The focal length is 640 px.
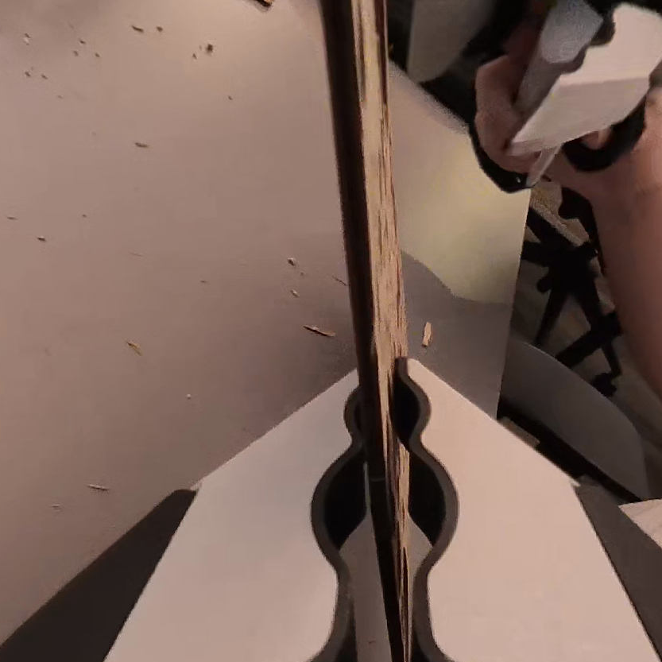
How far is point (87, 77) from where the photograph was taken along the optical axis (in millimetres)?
267

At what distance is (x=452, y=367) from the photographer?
296 mm

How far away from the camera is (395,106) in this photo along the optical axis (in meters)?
0.406

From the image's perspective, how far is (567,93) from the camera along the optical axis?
0.208m

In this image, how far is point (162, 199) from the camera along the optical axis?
25.3cm

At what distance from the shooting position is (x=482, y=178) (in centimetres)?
42.3

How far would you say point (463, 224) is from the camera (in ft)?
1.232
